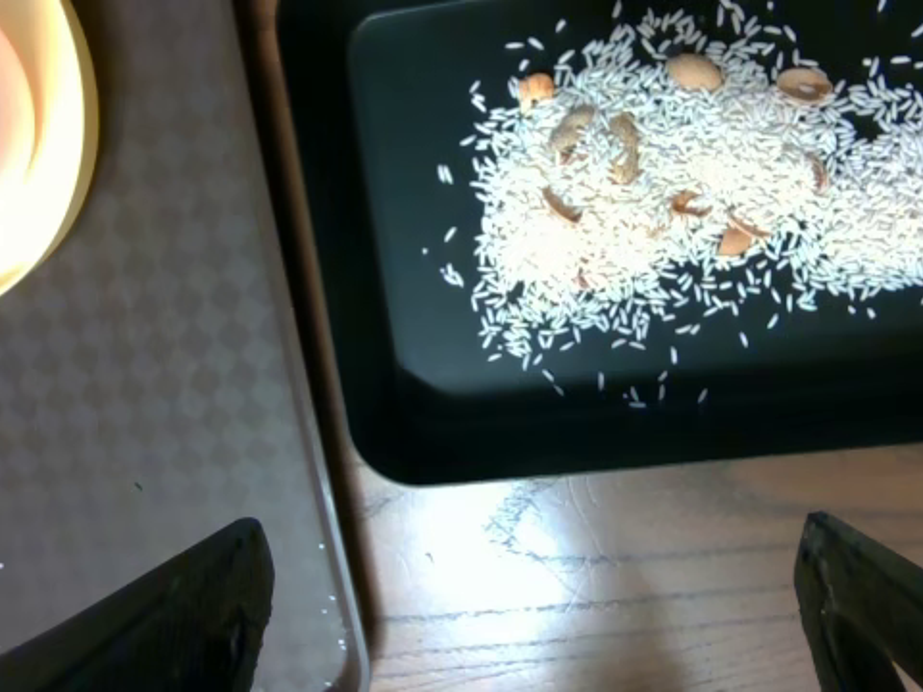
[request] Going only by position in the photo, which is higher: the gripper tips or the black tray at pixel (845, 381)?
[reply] the black tray at pixel (845, 381)
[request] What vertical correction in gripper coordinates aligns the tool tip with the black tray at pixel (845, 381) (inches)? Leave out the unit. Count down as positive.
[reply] 1.9
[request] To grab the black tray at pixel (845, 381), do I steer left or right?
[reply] right
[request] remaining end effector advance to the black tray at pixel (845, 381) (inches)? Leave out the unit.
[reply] 6.0
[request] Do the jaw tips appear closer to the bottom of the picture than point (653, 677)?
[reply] no
